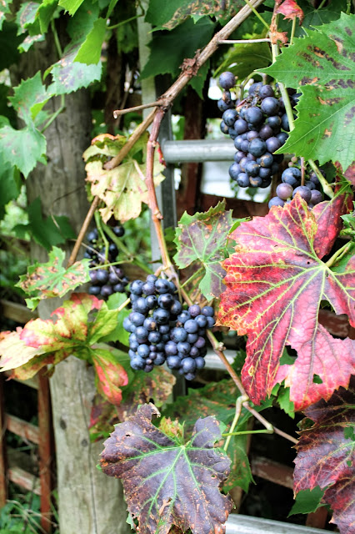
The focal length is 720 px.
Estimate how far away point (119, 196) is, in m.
0.926
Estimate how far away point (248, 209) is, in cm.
104.9
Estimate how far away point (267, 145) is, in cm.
74.9
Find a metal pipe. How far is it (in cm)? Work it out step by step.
Pixel: (198, 150)
Opposite edges: (162, 152), (235, 149)
Apparent size = sqrt((235 - 162)^2 + (152 - 149)^2) = 73 px
Actual size ≈ 9.5 cm
Depth = focal length * actual size / apparent size = 720 * 9.5 / 73 = 93.7 cm
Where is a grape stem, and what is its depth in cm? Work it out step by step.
Pixel: (235, 420)
Opposite edges: (224, 450), (243, 395)
Apparent size = sqrt((243 - 224)^2 + (450 - 395)^2) = 58 px
Actual size ≈ 6.4 cm
Depth = focal length * actual size / apparent size = 720 * 6.4 / 58 = 79.4 cm
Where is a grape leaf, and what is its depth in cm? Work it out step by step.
Pixel: (204, 245)
Opposite edges: (203, 213), (208, 299)
Apparent size = sqrt((208 - 203)^2 + (299 - 213)^2) = 86 px
Actual size ≈ 9.7 cm
Depth = focal length * actual size / apparent size = 720 * 9.7 / 86 = 81.2 cm
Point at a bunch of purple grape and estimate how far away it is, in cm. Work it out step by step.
Pixel: (254, 131)
Opposite edges: (250, 86), (261, 187)
Apparent size = sqrt((261 - 250)^2 + (187 - 86)^2) = 102 px
Actual size ≈ 10.6 cm
Depth = focal length * actual size / apparent size = 720 * 10.6 / 102 = 74.8 cm
